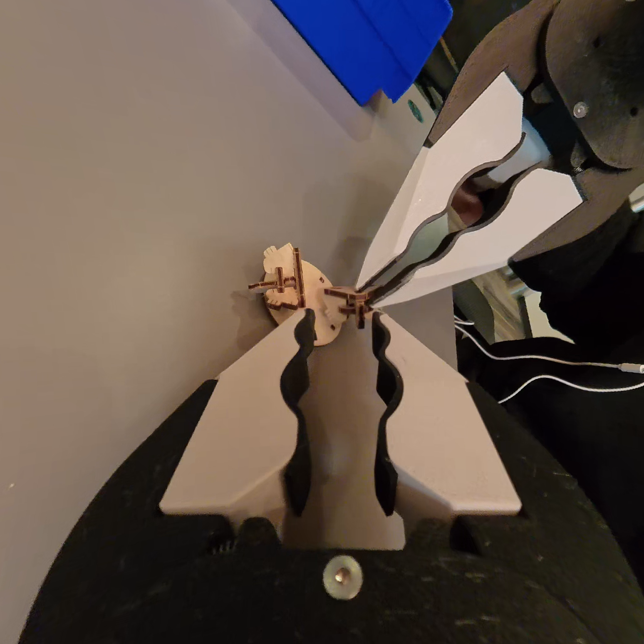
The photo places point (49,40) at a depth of 16.2 centimetres.
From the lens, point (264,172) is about 21.9 centimetres away.
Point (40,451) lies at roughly 10.3 centimetres from the camera.
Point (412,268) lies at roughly 14.6 centimetres from the camera.
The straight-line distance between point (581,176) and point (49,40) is 23.3 centimetres.
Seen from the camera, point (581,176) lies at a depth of 14.1 centimetres.
